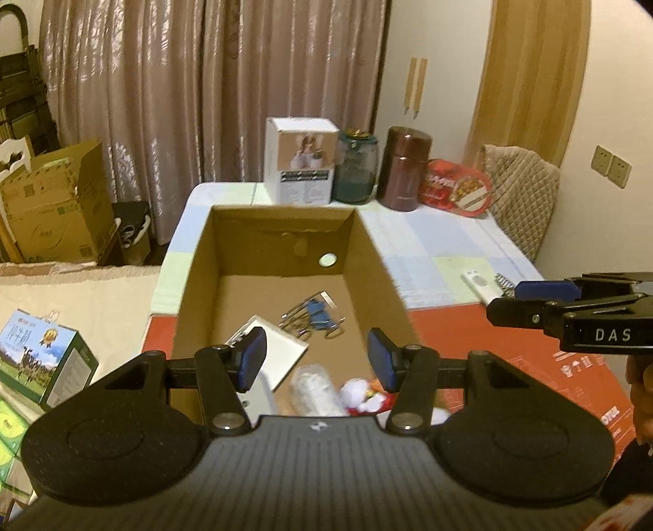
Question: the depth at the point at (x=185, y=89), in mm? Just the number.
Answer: 1244

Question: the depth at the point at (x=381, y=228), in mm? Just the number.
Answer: 660

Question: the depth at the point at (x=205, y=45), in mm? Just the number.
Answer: 1079

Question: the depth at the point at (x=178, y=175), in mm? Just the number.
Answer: 1520

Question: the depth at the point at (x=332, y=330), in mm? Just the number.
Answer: 418

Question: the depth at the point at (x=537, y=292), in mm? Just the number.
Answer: 192

